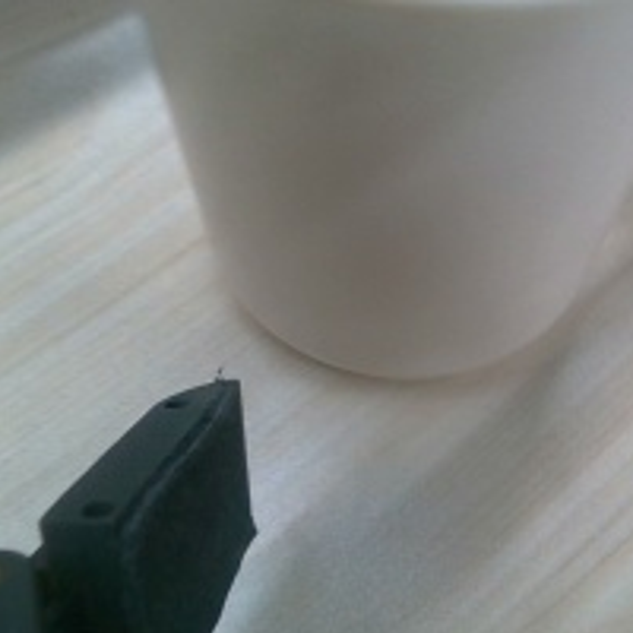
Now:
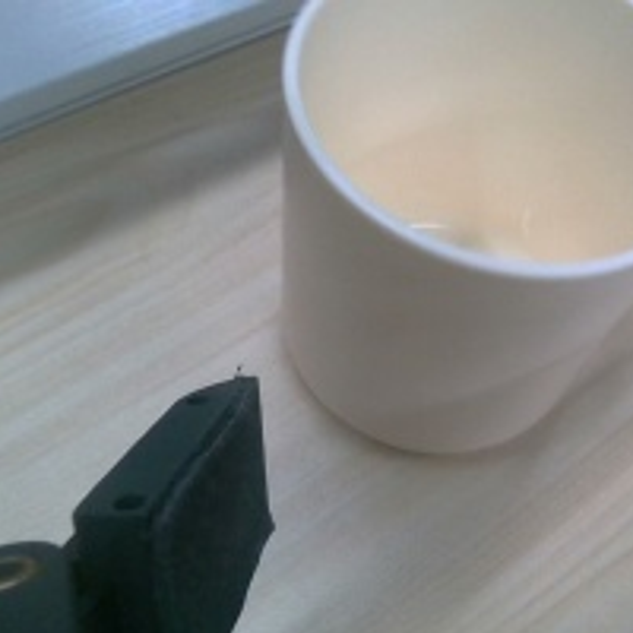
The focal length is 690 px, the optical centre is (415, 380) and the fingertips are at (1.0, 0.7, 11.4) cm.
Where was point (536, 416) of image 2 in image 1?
[547, 323]
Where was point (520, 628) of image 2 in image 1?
[557, 595]
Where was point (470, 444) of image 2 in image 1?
[468, 363]
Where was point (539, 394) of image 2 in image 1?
[544, 302]
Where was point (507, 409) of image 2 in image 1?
[507, 324]
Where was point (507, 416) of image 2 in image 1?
[509, 330]
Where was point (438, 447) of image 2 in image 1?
[427, 372]
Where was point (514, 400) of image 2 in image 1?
[512, 313]
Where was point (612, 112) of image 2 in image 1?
out of view
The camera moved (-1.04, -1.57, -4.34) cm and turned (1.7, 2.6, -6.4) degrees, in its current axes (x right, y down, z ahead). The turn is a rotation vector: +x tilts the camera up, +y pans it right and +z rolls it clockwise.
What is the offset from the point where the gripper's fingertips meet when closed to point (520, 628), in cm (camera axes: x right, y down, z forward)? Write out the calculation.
Match in image 1: (557, 595)
Lens distortion: small
Without the rotation = (557, 595) rotated by (-1.7, -2.6, 6.4) degrees = (500, 629)
Parallax in x = 500 - 520 = -20 px
Pixels from centre = 500 - 415 = 85 px
Depth = (focal length · move right - pixels from centre · move ahead) / parallax = (690 · (-1.04) - 85 · (-4.34)) / (-20) = (-717.6 - (-368.9)) / (-20) = -348.7 / (-20) = 17.4 cm
Right of the camera = (x - centre x) · depth / focal length = (520 - 415) · 17.4 / 690 = 2.6 cm
Down from the camera = (y - centre y) · depth / focal length = (628 - 380) · 17.4 / 690 = 6.3 cm
From the fingertips = (right, down, depth) - fingertips = (2.6, 6.3, 17.4) - (1.0, 0.7, 11.4) = (1.6, 5.6, 6.0) cm
Between the fingers? no
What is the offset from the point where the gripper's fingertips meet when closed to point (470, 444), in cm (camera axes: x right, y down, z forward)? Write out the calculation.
Match in image 1: (468, 363)
Lens distortion: small
Without the rotation = (468, 363) rotated by (-1.7, -2.6, 6.4) degrees = (437, 388)
Parallax in y = 388 - 444 = -56 px
Pixels from centre = 388 - 380 = 8 px
Depth = (focal length · move down - pixels from centre · move ahead) / parallax = (690 · (-1.57) - 8 · (-4.34)) / (-56) = (-1083.3 - (-34.72)) / (-56) = -1048.58 / (-56) = 18.7 cm
Right of the camera = (x - centre x) · depth / focal length = (470 - 415) · 18.7 / 690 = 1.5 cm
Down from the camera = (y - centre y) · depth / focal length = (444 - 380) · 18.7 / 690 = 1.7 cm
From the fingertips = (right, down, depth) - fingertips = (1.5, 1.7, 18.7) - (1.0, 0.7, 11.4) = (0.5, 1.0, 7.3) cm
Between the fingers? no
